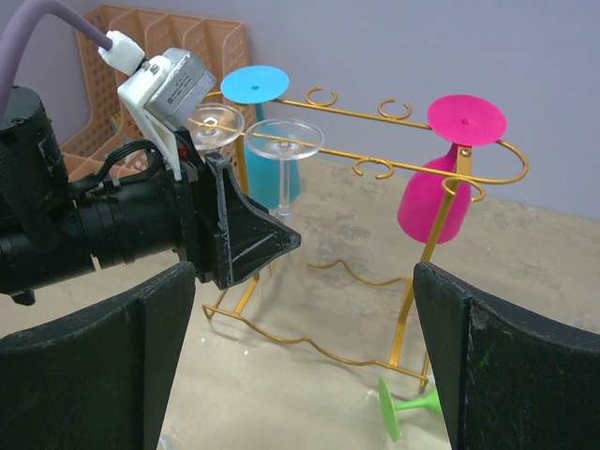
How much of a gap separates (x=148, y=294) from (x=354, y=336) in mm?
498

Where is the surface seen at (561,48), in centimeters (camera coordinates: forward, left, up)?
(54.7, -38.3, 27.3)

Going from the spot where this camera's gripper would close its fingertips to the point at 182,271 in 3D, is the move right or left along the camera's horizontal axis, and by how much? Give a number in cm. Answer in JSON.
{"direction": "left", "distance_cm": 4.4}

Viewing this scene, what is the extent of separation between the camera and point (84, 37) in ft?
2.391

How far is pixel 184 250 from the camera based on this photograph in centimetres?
25.7

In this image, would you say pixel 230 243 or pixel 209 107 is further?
pixel 209 107

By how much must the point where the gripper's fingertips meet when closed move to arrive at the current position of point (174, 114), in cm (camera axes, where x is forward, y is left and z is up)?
(7.1, 7.8, 8.5)

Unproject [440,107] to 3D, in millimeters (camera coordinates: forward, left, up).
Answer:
(366, -134, 122)

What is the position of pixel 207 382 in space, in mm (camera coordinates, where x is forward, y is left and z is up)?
(523, 141, -218)

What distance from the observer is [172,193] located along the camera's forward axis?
0.239 meters

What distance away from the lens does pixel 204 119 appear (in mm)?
350

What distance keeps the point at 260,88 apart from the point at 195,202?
0.656ft

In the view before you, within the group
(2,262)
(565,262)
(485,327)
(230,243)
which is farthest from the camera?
(565,262)

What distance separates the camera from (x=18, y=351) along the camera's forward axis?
0.062 m

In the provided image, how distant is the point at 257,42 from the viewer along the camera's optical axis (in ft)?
2.322

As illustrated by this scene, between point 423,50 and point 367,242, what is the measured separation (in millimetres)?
344

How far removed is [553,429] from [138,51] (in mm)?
262

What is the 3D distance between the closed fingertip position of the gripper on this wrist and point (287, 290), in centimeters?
48.0

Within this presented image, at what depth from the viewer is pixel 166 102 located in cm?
21.5

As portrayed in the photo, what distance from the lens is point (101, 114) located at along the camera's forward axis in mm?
810

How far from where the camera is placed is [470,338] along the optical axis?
9.8cm

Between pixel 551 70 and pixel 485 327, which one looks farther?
pixel 551 70

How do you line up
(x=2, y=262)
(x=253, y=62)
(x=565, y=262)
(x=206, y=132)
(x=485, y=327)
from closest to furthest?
(x=485, y=327)
(x=2, y=262)
(x=206, y=132)
(x=565, y=262)
(x=253, y=62)

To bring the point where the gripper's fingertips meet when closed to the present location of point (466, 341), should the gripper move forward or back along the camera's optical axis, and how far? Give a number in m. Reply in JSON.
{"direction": "back", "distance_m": 0.049}

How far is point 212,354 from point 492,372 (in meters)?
0.521

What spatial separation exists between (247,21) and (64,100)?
1.321 feet

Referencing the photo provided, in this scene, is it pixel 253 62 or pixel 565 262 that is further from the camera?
pixel 253 62
